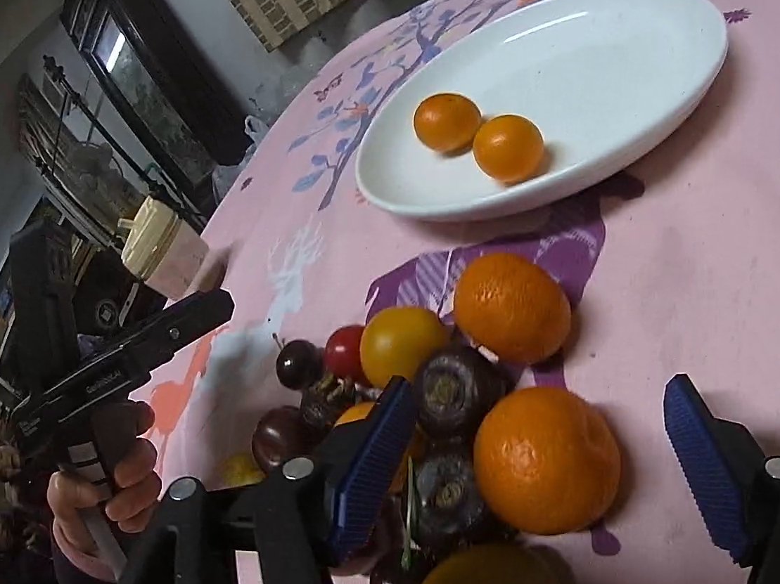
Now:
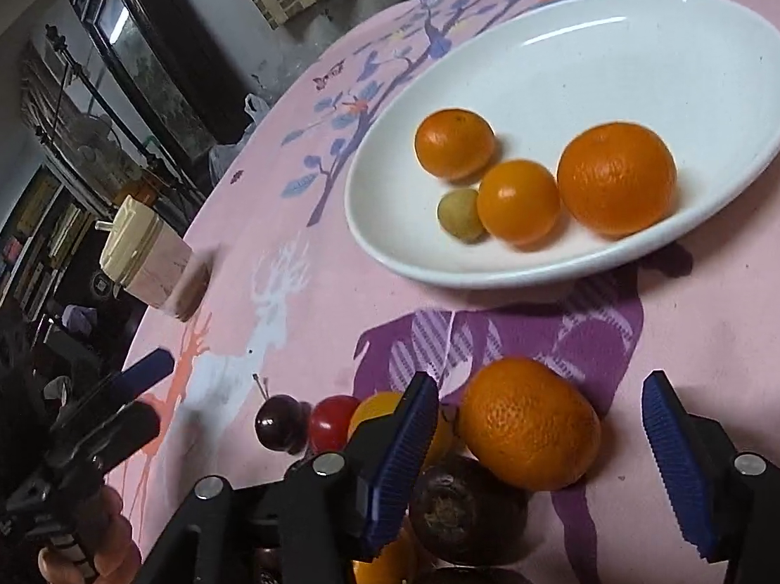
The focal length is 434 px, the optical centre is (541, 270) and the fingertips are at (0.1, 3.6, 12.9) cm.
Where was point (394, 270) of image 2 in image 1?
[401, 214]
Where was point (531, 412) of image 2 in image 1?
[509, 280]
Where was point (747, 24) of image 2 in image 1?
[690, 5]
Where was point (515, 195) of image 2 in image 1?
[505, 139]
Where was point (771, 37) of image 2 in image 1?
[709, 12]
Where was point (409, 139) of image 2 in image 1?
[409, 120]
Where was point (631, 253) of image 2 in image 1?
[591, 177]
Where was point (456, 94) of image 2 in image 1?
[447, 84]
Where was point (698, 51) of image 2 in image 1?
[652, 33]
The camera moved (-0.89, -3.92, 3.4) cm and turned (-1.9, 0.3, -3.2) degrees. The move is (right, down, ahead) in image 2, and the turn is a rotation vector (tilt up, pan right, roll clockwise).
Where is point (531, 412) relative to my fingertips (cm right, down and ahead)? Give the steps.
Same point in image 1: (509, 280)
Lens distortion: small
With the camera's turn undone = (509, 280) rotated by (1.9, -0.3, 3.2) degrees = (507, 264)
Disparity in y = 264 − 412 = -148 px
Pixels from centre = 264 − 270 = -6 px
Depth = (focal length × move down − pixels from centre × move ahead) / disparity = (434 × (-3.92) − (-6) × 3.4) / (-148) = (-1701.28 − (-20.4)) / (-148) = -1680.88 / (-148) = 11.4 cm
Right of the camera ≈ -0.3 cm
Down from the camera ≈ 3.9 cm
From the fingertips = (right, down, depth) − fingertips = (-0.3, 3.9, 11.4) − (0.1, 3.6, 12.9) = (-0.4, 0.3, -1.5) cm
Between the fingers? yes
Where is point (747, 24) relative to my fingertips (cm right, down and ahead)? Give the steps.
Same point in image 1: (690, 5)
Lens distortion: too large to triangulate
Depth by eye ≈ 19.7 cm
Right of the camera ≈ 11.7 cm
Down from the camera ≈ -14.0 cm
From the fingertips = (right, down, depth) − fingertips = (11.7, -14.0, 19.7) − (0.1, 3.6, 12.9) = (11.6, -17.6, 6.8) cm
Between the fingers? no
